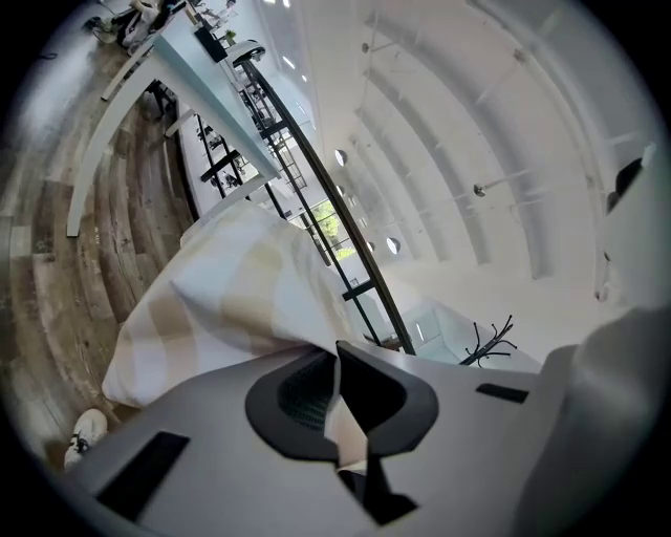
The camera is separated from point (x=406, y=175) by 12.7 ft.
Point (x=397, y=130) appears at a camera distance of 10.3 ft.
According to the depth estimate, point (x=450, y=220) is 10.8 ft from the camera.
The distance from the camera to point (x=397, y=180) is 14.0 ft.
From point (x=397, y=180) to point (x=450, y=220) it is 6.5 ft.
